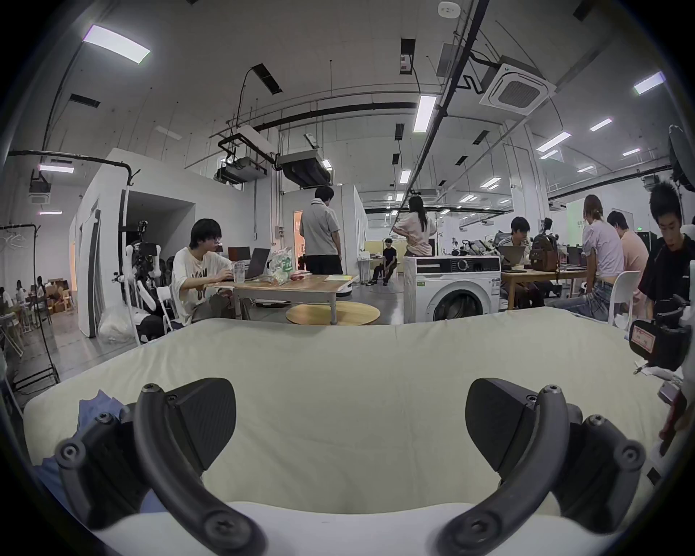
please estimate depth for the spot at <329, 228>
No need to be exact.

2.3 m

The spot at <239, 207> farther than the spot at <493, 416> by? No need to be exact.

5.1 m

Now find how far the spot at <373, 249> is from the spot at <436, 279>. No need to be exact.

5.9 m

